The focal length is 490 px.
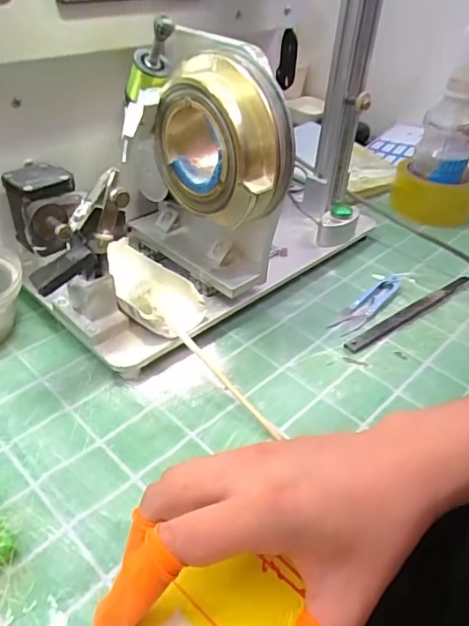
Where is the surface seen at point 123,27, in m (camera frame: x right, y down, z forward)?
(-0.083, -0.214, 0.370)

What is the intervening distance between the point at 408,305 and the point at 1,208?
0.368 m

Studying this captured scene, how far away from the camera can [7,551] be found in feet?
0.860

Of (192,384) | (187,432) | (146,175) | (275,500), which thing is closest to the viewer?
(275,500)

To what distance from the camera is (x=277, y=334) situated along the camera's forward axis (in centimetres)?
42.6

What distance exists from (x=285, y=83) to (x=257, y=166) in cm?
48.5

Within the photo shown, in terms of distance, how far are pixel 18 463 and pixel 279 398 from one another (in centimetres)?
18.3

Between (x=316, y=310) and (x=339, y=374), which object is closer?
(x=339, y=374)

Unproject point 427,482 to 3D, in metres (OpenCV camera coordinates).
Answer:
(0.093, 0.082, 0.239)

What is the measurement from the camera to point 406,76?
2.644 ft

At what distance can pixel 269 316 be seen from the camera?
44.5cm

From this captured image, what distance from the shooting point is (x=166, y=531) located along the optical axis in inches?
8.43

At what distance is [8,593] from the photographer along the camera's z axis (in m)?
0.252

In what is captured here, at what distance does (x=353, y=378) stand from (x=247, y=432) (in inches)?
3.95

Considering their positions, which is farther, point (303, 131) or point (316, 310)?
point (303, 131)

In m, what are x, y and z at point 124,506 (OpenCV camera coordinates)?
(-0.065, 0.115, 0.294)

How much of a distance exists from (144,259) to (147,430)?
0.156m

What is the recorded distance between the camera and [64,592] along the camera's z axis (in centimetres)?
25.5

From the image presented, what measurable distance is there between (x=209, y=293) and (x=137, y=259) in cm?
7.1

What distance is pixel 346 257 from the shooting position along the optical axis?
528mm

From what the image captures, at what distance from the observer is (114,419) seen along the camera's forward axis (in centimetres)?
34.7

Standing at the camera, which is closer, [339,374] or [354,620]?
[354,620]

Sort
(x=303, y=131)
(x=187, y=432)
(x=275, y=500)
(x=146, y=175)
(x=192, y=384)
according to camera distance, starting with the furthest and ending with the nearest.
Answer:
(x=303, y=131) → (x=146, y=175) → (x=192, y=384) → (x=187, y=432) → (x=275, y=500)
